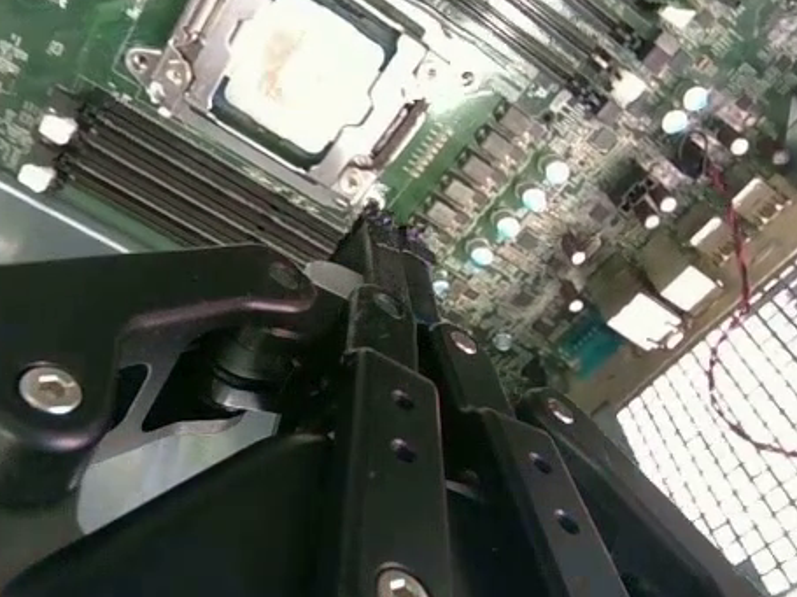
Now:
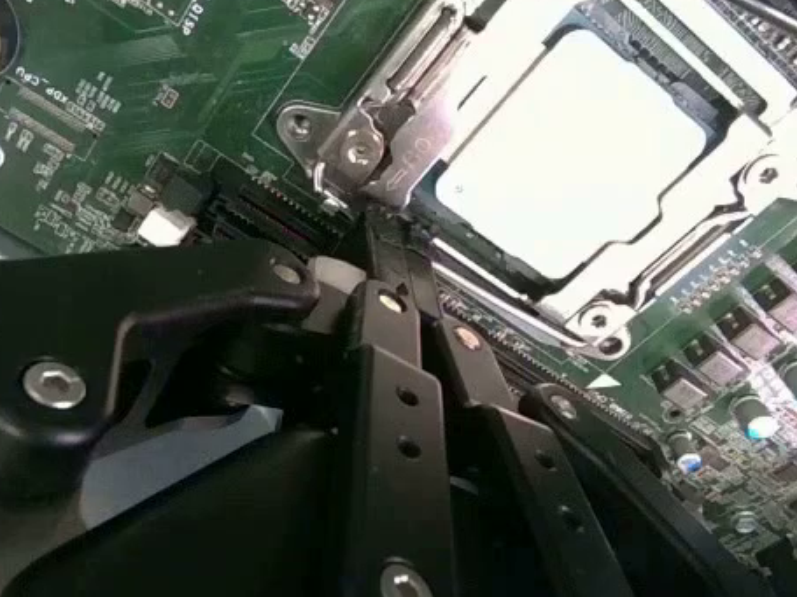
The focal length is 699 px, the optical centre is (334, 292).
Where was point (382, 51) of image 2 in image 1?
[180, 11]
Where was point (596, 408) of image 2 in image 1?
hidden
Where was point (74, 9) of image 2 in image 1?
out of view
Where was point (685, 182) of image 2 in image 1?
[382, 81]
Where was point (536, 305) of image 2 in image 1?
[311, 175]
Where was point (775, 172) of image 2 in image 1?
[436, 72]
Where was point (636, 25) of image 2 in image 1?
out of view
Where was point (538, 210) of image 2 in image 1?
[292, 106]
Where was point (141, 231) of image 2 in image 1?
[41, 131]
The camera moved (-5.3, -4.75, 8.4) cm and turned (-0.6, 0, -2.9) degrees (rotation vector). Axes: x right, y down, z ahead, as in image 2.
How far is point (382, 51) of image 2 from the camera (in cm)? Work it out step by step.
In image 1: (180, 11)
Lens distortion: small
Without the rotation = (180, 11) rotated by (0.6, 0, 2.9) degrees = (194, -5)
Parallax in x = 194 - 382 = -188 px
Pixels from centre = 194 - 334 = -140 px
Depth = (focal length * move right - pixels from centre * move ahead) / parallax = (699 * (-5.3) - (-140) * 8.4) / (-188) = (-3704.7 - (-1176)) / (-188) = -2528.7 / (-188) = 13.5 cm
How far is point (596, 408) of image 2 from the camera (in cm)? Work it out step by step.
In image 1: hidden, so can't triangulate
Depth ~ 18.4 cm
